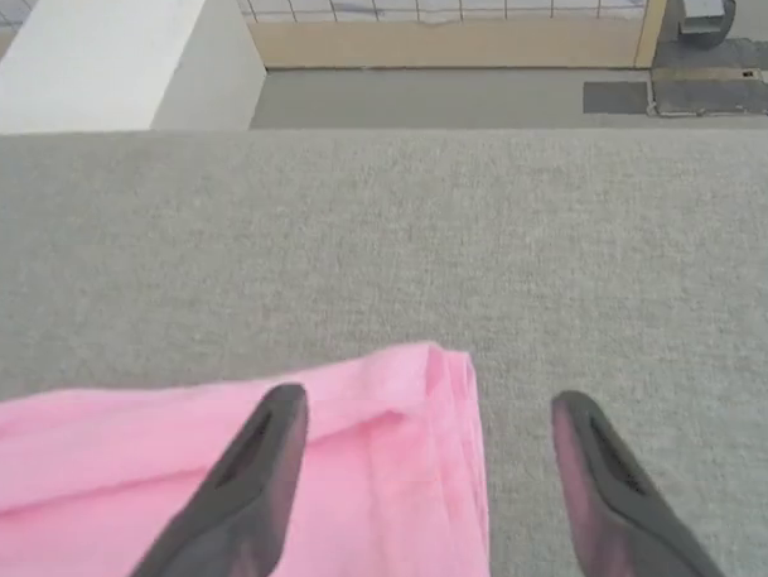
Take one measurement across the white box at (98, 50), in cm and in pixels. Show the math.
Real size ≈ 26.5 cm
Edge pixels: (6, 52), (254, 47)
Size in the image = √((254 − 6)² + (52 − 47)²) = 248 px
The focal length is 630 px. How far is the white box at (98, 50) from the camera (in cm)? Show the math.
Distance from the camera = focal length × real size ÷ size in the image = 630 × 26.5 ÷ 248 = 67.3 cm
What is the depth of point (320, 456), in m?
0.172
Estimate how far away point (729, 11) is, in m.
0.651
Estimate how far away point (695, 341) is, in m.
0.185
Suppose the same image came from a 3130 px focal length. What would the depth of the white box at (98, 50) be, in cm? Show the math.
Distance from the camera = focal length × real size ÷ size in the image = 3130 × 26.5 ÷ 248 = 334.5 cm
